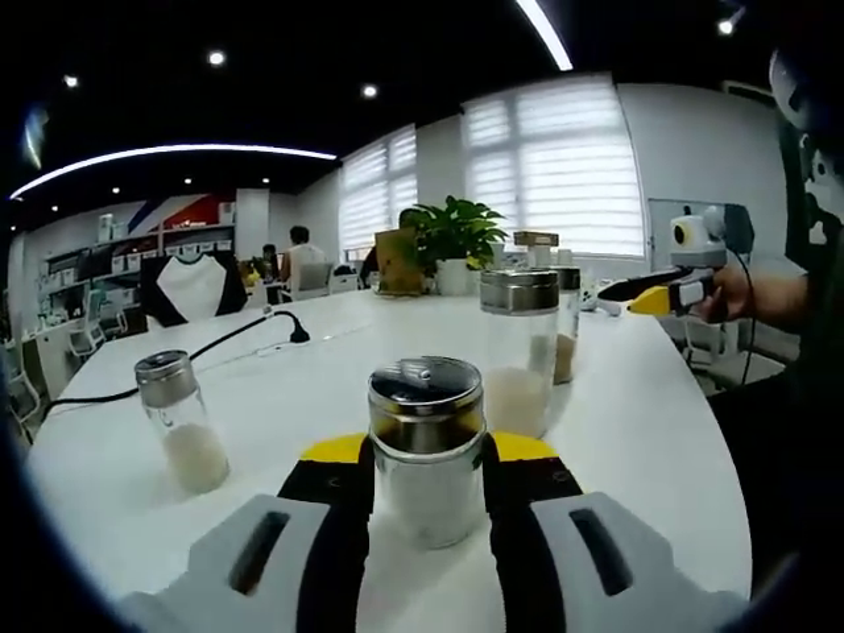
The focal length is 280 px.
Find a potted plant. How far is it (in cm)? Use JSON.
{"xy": [455, 234], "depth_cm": 89.3}
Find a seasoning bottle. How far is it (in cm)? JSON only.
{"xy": [520, 300], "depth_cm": 15.8}
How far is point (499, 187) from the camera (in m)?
2.429
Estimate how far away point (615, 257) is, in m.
1.891
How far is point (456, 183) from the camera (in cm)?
268.6
